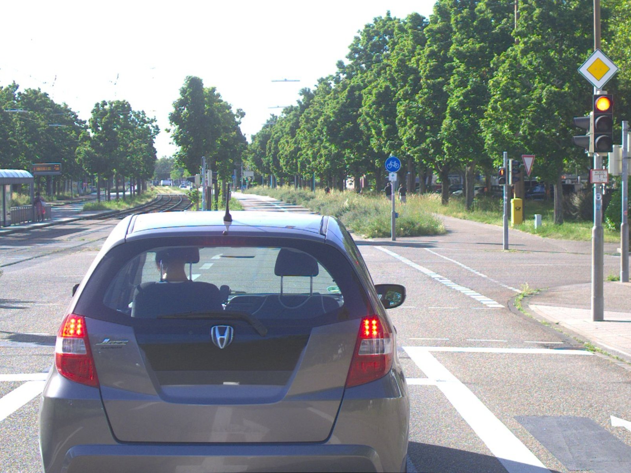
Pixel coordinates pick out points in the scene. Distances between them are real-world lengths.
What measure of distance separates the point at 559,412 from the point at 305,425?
5.35 metres

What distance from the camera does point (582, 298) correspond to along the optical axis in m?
23.7

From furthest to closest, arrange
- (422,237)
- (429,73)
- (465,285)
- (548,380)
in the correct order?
(429,73), (422,237), (465,285), (548,380)

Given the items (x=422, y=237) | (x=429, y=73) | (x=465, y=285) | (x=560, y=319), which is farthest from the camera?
(x=429, y=73)

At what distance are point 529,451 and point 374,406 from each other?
3394mm

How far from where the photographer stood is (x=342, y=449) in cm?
570

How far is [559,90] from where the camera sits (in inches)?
2021

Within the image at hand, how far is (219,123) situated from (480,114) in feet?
50.1

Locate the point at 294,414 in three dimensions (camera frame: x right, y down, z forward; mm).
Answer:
(-88, 747, 5707)

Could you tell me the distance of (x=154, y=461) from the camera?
223 inches

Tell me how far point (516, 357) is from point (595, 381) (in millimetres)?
2181

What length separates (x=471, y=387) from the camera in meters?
12.1

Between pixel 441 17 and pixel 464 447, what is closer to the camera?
pixel 464 447

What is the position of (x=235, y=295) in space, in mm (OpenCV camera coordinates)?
(-477, 348, 8013)

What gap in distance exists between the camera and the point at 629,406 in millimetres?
11109

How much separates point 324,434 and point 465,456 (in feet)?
10.3

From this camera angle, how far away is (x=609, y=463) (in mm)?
8455

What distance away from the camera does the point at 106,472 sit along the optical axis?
18.6 feet

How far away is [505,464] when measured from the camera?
8.35 metres

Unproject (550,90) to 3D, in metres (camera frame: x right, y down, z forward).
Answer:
(9.07, -5.59, 52.22)

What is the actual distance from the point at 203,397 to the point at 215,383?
0.09 metres

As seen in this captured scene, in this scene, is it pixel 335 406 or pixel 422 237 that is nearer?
pixel 335 406

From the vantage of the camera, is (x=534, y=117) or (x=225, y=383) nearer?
(x=225, y=383)
